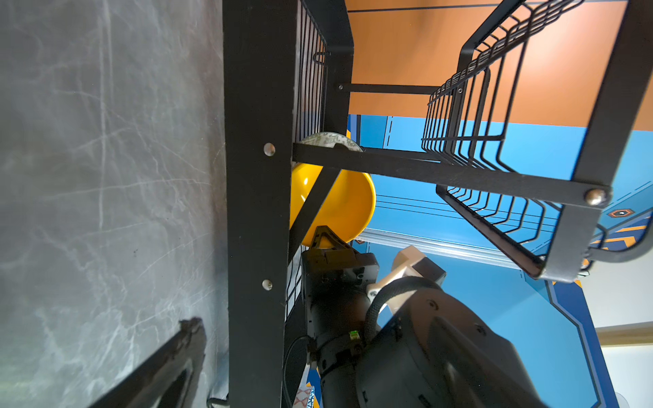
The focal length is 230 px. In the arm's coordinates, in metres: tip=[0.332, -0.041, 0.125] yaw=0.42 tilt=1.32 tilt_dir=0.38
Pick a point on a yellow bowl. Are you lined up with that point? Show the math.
Yellow bowl: at (345, 213)
Where the gripper would land, going straight down: (101, 277)
Offset right in the image ≈ 0.189 m
Offset up in the image ≈ -0.062 m (as if seen from straight overhead; perspective puts the point's pixel above the landing spot)
Image right, in the arm's axes = (cos(yaw), sin(yaw)) = (cos(0.42), sin(0.42)) = (0.913, 0.408)
Image up, in the arm's axes = (-sin(yaw), cos(yaw)) = (-0.408, 0.913)
Move = offset right × image right + offset up × image up = 0.189 × (0.913, 0.408) + (-0.062) × (-0.408, 0.913) = (0.198, 0.021) m
New position = tip + move = (0.332, -0.041) + (0.198, 0.021) = (0.530, -0.020) m
Length of the move = √(0.198² + 0.021²) = 0.199 m
Lined up (within 0.02 m)? 0.199 ≥ 0.02, so no
